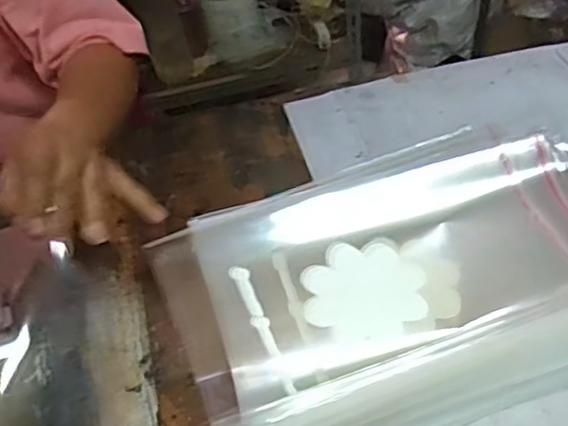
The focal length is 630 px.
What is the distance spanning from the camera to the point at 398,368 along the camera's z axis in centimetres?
53.0

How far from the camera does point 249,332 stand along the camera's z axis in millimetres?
595

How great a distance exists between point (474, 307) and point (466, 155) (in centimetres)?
17.9

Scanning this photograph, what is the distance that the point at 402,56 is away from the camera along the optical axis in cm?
209.9

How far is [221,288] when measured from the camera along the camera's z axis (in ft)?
2.041

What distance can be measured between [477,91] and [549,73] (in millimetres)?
112

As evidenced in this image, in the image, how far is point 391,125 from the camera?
0.856 m

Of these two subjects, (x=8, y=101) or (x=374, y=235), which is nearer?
(x=374, y=235)

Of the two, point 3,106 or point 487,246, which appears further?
point 3,106

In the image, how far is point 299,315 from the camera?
0.599m

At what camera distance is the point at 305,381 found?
0.546m

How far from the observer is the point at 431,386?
1.756ft

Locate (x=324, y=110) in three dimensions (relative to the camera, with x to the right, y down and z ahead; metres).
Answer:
(0.061, -0.138, 0.905)

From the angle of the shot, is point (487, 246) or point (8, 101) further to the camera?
point (8, 101)

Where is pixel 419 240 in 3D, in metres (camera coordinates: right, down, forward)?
(0.136, 0.027, 0.630)

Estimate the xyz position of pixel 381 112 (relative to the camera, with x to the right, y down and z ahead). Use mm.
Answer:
(134, -134, 872)

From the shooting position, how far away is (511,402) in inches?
21.57

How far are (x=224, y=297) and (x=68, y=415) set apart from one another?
0.672ft

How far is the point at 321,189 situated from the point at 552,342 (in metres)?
0.281

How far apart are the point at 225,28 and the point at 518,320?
4.617 feet

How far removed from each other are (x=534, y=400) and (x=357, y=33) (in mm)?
1327
